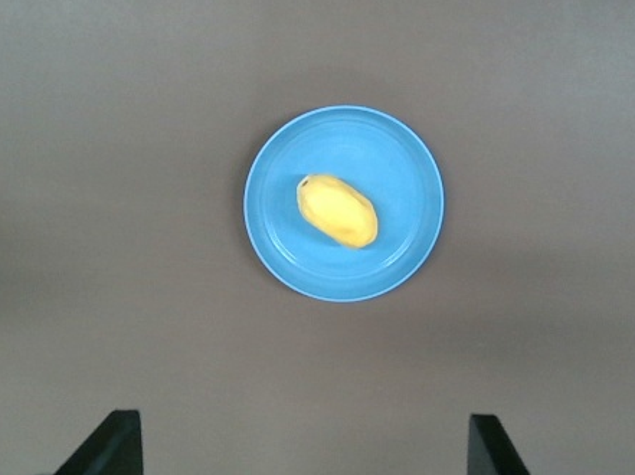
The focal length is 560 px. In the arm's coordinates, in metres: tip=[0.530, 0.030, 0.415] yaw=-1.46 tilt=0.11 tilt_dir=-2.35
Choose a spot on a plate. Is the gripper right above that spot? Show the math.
Plate: pixel (353, 143)
Where the gripper would land: (304, 210)
Offset right in the picture ≈ 0.050 m
Offset up in the picture ≈ 0.060 m
Picture right, in the arm's axes = (cos(yaw), sin(yaw)) = (cos(-1.46), sin(-1.46)) = (0.111, -0.994)
Picture up, in the arm's axes = (-sin(yaw), cos(yaw)) = (0.994, 0.111)
Move = offset right × picture right + offset up × picture up = 0.050 × (0.111, -0.994) + 0.060 × (0.994, 0.111) = (0.065, -0.043) m
New position = tip + move = (0.530, 0.030) + (0.065, -0.043) = (0.595, -0.013) m
Distance to move = √(0.065² + (-0.043)²) = 0.078 m
Lined up (within 0.02 m)? 0.078 ≥ 0.02, so no
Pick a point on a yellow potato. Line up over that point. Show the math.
Yellow potato: pixel (331, 203)
Where the gripper would land: (304, 210)
Offset right in the picture ≈ 0.025 m
Offset up in the picture ≈ 0.007 m
Picture right, in the arm's axes = (cos(yaw), sin(yaw)) = (cos(-1.46), sin(-1.46)) = (0.111, -0.994)
Picture up, in the arm's axes = (-sin(yaw), cos(yaw)) = (0.994, 0.111)
Move = offset right × picture right + offset up × picture up = 0.025 × (0.111, -0.994) + 0.007 × (0.994, 0.111) = (0.010, -0.024) m
New position = tip + move = (0.530, 0.030) + (0.010, -0.024) = (0.540, 0.006) m
Distance to move = √(0.010² + (-0.024)²) = 0.026 m
Lined up before moving (within 0.02 m)? 0.026 ≥ 0.02, so no
